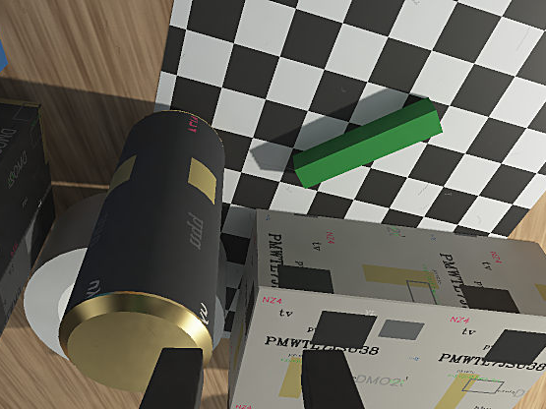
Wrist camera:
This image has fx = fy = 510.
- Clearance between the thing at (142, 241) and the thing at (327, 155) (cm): 3.7
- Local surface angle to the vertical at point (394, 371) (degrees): 90
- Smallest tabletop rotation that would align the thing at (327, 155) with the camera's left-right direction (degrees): 26
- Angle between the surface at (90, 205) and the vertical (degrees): 0
